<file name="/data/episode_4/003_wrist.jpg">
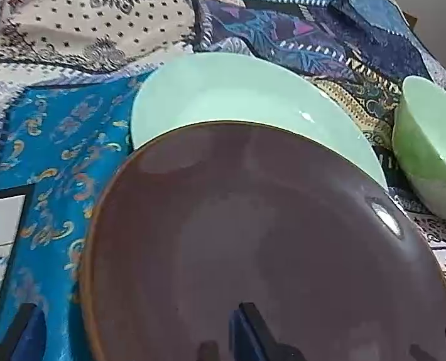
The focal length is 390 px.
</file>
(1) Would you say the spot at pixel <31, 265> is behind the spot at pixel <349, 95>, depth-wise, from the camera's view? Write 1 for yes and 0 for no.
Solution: 0
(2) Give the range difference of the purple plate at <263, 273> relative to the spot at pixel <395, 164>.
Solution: -12.3 cm
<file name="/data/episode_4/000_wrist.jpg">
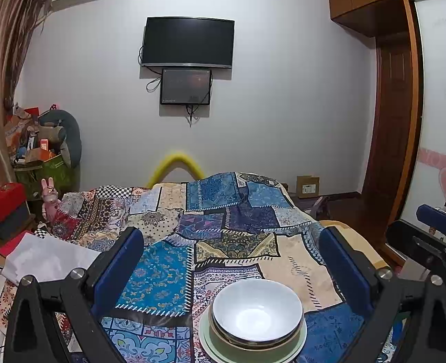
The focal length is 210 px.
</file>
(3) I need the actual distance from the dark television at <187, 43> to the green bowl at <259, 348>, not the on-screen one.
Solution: 179.2 cm
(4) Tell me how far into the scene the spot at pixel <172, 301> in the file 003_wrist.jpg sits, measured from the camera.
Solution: 13.6 cm
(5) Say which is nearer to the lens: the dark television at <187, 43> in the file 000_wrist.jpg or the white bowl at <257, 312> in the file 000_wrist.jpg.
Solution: the white bowl
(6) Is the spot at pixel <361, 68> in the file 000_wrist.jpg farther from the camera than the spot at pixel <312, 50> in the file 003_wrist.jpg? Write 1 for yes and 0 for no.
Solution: 1
